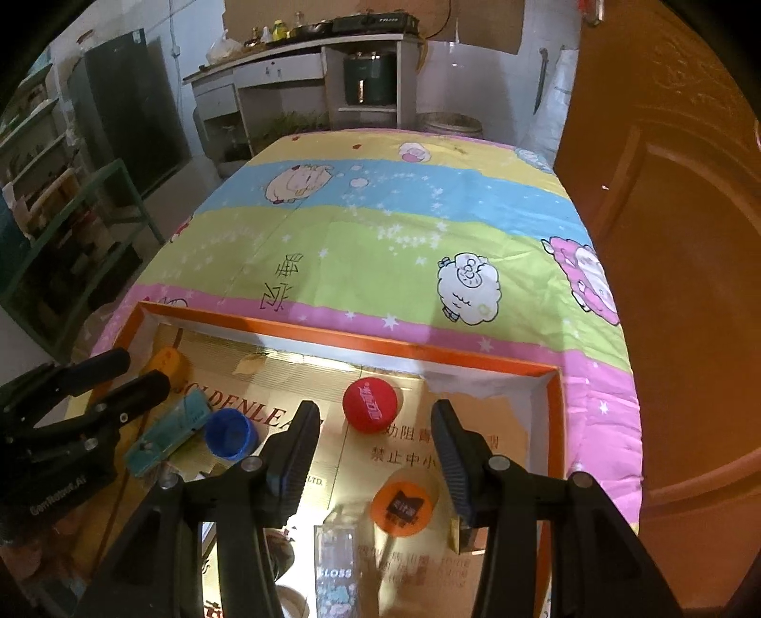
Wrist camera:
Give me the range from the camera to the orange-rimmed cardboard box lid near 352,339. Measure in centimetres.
15.4cm
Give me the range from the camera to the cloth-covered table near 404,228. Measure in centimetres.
25.2cm
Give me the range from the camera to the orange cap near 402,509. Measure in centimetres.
12.0cm
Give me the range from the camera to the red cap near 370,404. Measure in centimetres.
15.0cm
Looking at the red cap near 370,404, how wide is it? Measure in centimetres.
3.0cm
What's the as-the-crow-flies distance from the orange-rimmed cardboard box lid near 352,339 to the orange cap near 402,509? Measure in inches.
3.6in
